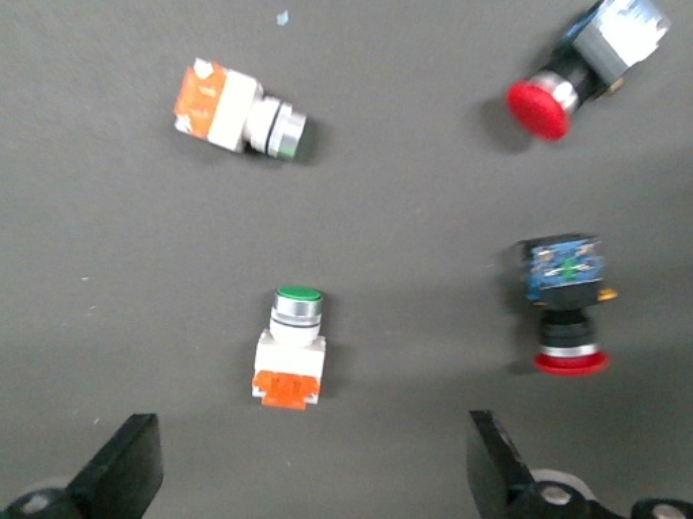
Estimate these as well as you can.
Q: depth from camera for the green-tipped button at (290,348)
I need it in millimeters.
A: 284 mm
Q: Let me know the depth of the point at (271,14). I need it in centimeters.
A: 27.9 cm
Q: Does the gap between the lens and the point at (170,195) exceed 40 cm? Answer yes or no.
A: No
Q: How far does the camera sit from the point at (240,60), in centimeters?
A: 28.2 cm
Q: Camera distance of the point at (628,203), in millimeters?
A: 304 mm
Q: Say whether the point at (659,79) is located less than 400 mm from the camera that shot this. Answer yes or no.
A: Yes
